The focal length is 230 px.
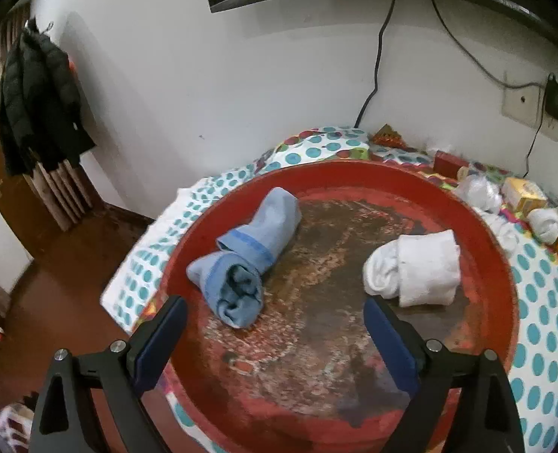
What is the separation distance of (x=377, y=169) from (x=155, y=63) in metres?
0.684

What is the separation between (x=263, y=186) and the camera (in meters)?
0.288

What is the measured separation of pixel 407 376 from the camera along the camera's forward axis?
0.060 meters

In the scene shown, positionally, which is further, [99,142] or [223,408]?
[99,142]

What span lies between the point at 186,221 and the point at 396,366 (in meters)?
0.571

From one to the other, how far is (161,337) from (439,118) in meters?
0.479

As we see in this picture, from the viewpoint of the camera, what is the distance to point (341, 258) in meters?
0.221

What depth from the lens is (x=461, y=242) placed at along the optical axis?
198 millimetres

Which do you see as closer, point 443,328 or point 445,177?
point 443,328

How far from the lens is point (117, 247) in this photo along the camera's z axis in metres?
1.305

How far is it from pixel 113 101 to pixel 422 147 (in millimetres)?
1101

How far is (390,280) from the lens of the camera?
0.164 metres

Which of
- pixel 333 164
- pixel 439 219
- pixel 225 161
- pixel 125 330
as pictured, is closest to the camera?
pixel 439 219

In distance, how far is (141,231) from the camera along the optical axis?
4.589ft

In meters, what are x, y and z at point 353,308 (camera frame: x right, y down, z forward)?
(0.063, 0.068, 0.180)

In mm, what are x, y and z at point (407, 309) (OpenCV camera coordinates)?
(110, 70, 166)

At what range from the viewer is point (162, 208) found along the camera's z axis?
1094 mm

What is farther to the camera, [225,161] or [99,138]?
[99,138]

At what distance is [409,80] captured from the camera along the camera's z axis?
11.73 inches

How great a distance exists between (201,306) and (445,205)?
285 mm

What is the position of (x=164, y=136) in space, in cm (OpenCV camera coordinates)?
(-40.4, -32.1, 70.6)

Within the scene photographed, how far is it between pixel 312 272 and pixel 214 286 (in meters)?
0.095

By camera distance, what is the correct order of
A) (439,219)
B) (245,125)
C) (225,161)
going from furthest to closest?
(225,161) > (245,125) > (439,219)
